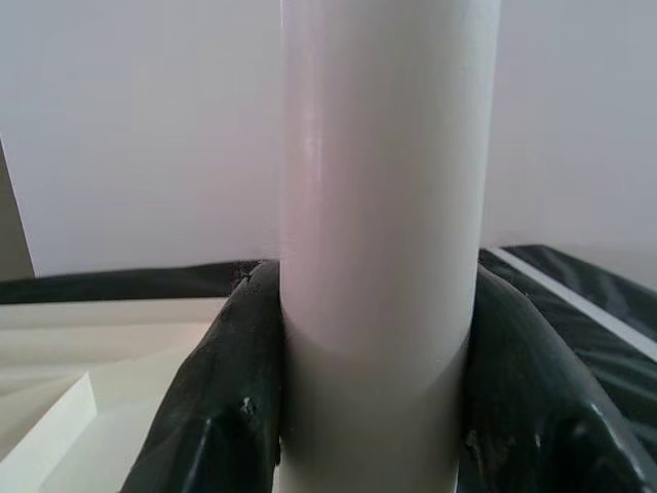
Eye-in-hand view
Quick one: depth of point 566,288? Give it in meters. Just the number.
0.50

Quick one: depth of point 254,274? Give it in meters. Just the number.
0.08

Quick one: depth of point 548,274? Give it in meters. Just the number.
0.54

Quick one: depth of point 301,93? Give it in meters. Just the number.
0.06

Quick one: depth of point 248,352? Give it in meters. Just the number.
0.06

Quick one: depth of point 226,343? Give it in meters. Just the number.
0.06

